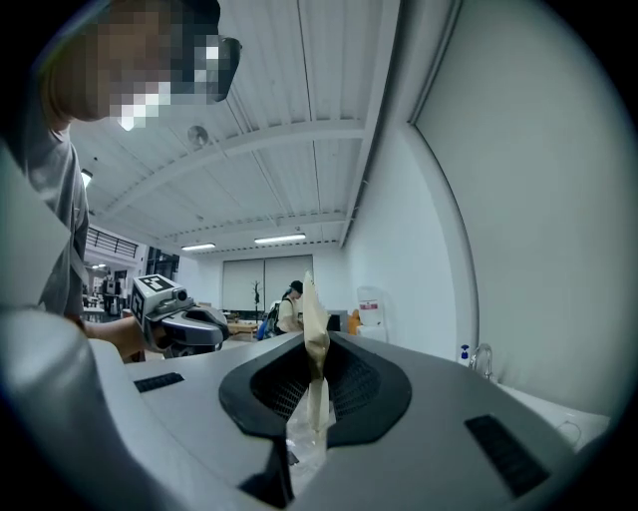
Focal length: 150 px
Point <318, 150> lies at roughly 159.9 cm from the camera.
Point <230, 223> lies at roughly 309.7 cm from the camera.
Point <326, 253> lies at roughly 439.6 cm from the camera.
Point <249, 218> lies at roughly 301.6 cm from the camera.
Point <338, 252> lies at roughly 438.6 cm from the camera.
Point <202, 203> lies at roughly 224.7 cm from the camera.
